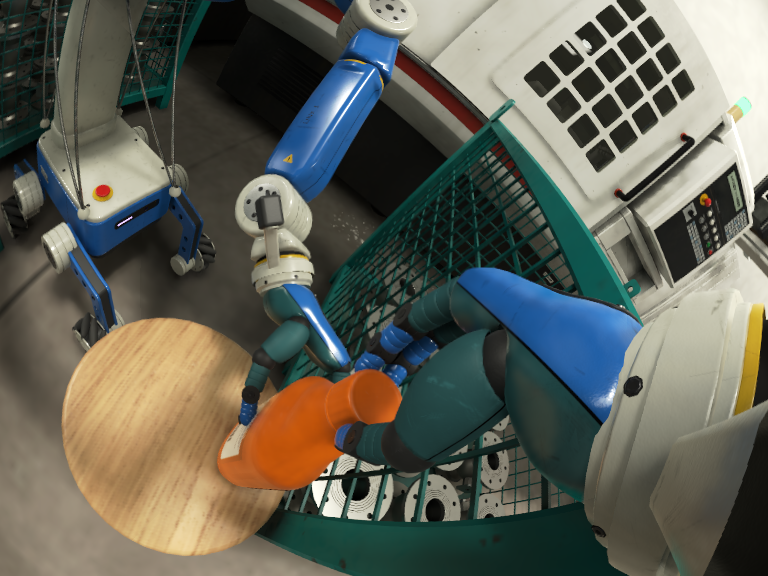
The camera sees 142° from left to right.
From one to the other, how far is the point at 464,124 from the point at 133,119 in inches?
56.07

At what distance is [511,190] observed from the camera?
47.43 inches

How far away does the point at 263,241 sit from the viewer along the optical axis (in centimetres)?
28.5

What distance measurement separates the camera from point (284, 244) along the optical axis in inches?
11.20

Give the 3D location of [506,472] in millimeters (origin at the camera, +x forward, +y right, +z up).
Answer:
(808, 387, -583)

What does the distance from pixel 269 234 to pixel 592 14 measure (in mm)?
1345

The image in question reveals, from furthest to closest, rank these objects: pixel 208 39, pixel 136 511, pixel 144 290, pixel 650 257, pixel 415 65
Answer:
pixel 208 39 → pixel 650 257 → pixel 415 65 → pixel 144 290 → pixel 136 511

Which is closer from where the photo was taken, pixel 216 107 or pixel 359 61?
pixel 359 61

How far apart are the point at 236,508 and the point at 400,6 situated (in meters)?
0.67

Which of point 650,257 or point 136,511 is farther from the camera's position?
point 650,257

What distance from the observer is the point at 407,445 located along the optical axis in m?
0.09

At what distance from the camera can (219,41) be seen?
1.74 m

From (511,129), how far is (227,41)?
2507mm

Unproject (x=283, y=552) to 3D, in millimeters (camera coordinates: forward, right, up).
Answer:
(556, -255, -671)

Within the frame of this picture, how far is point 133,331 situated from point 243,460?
0.741 feet

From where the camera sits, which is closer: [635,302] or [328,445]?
[328,445]

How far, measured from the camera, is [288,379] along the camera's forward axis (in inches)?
28.89

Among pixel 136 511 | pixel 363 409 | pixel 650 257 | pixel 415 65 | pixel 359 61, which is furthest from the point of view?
pixel 650 257

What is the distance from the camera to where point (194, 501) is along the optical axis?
23.5 cm

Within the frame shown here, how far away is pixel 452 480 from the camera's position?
33.74 inches

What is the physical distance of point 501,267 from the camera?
167.4 centimetres

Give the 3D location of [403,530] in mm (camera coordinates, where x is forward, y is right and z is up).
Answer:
(167, 13, -166)

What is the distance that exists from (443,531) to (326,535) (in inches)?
5.50
